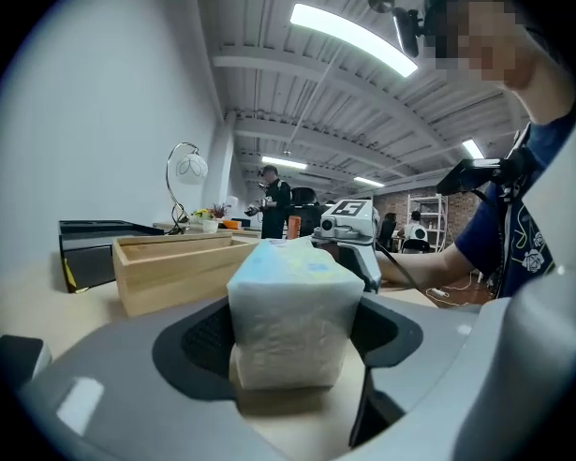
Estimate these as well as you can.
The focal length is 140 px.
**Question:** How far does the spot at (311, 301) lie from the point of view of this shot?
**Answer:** 0.067 m.

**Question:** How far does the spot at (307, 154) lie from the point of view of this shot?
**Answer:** 3.671 m.

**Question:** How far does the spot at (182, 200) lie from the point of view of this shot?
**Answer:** 1.525 m.

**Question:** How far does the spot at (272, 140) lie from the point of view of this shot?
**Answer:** 3.271 m.

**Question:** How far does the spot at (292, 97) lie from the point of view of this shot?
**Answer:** 1.902 m.

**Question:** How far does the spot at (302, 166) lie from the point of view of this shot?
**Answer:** 3.555 m.

